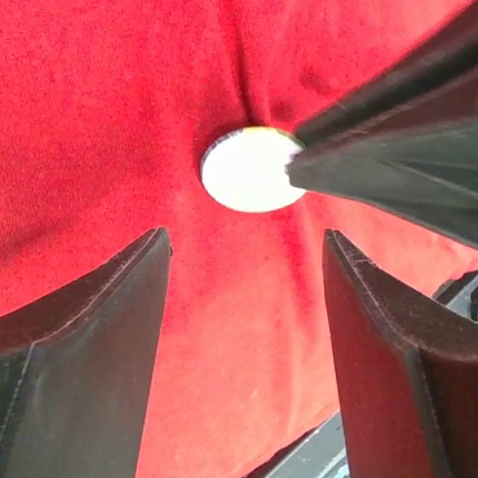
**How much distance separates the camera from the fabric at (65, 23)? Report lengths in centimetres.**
Around 14.5cm

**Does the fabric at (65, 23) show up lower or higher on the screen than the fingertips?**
Higher

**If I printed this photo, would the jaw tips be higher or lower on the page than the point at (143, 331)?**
Higher

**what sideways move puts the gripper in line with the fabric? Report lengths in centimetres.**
5.1cm to the left

